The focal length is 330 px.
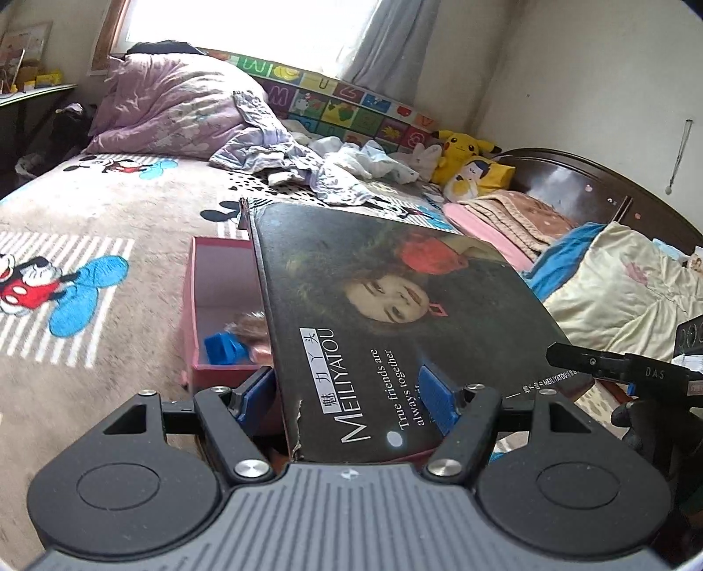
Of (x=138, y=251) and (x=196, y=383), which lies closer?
(x=196, y=383)

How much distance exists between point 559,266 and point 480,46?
5.504 feet

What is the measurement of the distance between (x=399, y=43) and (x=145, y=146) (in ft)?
4.412

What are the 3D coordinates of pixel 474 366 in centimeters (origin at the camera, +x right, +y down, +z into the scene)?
(6.4, 3.7, 15.6)

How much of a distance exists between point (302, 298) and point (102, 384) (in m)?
0.269

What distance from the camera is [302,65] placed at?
1.369 metres

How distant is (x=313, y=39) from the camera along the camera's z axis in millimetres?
1307

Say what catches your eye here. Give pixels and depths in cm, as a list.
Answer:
- purple duvet [176,106]: 86.8 cm
- dark box lid [396,316]: 16.2 cm
- open pink box [215,308]: 41.2 cm

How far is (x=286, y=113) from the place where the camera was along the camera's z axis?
1.483 metres

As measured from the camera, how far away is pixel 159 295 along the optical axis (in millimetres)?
399

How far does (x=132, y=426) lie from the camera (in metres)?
0.070

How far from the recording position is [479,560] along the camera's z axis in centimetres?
3.5

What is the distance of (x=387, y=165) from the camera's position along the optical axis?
4.623 feet

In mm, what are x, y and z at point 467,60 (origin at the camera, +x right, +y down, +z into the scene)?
(737, -1447, 1569)

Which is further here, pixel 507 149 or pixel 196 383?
pixel 507 149

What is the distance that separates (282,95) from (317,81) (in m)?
0.188

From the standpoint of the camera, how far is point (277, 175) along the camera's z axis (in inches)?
36.36

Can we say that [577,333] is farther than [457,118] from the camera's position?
No
